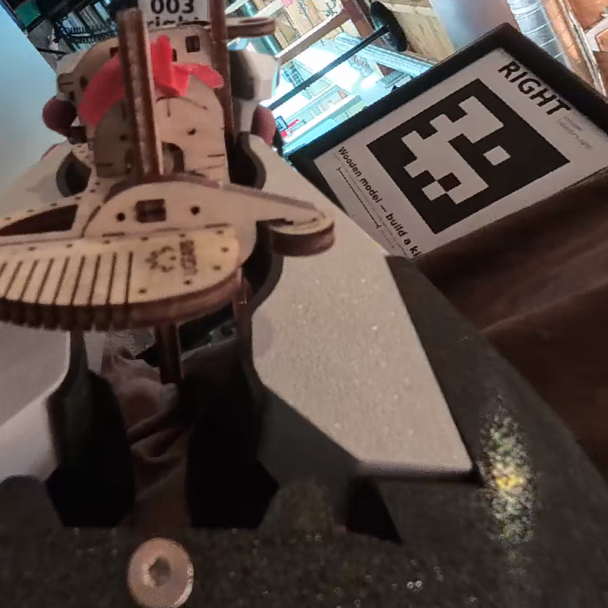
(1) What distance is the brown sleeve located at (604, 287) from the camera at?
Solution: 30.8 centimeters or so.
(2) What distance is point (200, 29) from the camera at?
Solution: 12.7 centimeters or so.
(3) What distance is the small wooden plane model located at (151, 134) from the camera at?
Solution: 9.3 centimeters or so.
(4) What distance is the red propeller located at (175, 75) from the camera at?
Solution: 10.9 centimeters or so.
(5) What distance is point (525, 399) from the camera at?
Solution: 8.3 centimeters or so.
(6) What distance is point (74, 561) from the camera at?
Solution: 5.2 centimeters or so.
